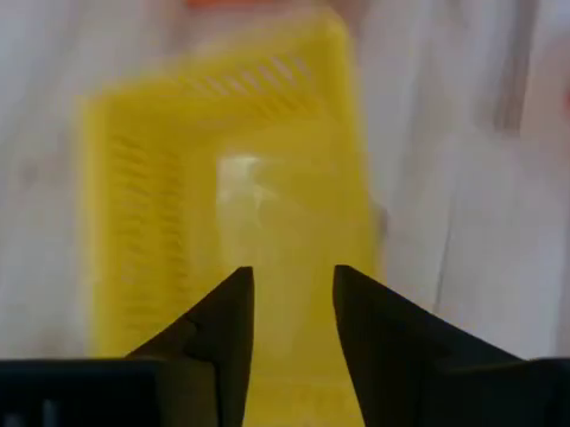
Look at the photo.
Input: Looking at this photo, what's the depth of the open yellow basket near (230, 203)? Tell me briefly.
Output: It's roughly 21.7 cm from the lens.
Input: What's the depth to the spot at pixel (45, 203)? Tell me briefly.
Output: 21.3 cm or so.
Input: Not the pixel distance, the real one: how far is the open yellow basket near (230, 203) from the spot at pixel (435, 62)? Tell me briefly.
Output: It comes to 18.7 cm.
Input: Determine the distance from the spot at pixel (166, 271) to the spot at pixel (202, 62). Tell me briefly.
Output: Roughly 10.4 cm in a straight line.
Input: What's the depth of the spot at pixel (434, 202) in this frame? Tell me briefly.
Output: The depth is 27.2 cm.
